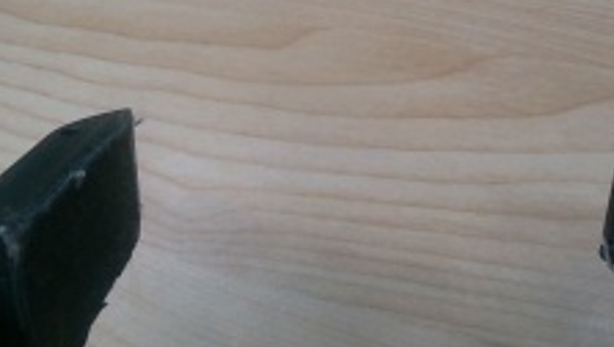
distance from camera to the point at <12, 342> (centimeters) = 7
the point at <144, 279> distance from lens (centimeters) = 14
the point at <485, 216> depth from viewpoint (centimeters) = 14
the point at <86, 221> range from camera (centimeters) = 8
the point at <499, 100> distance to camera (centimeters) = 16
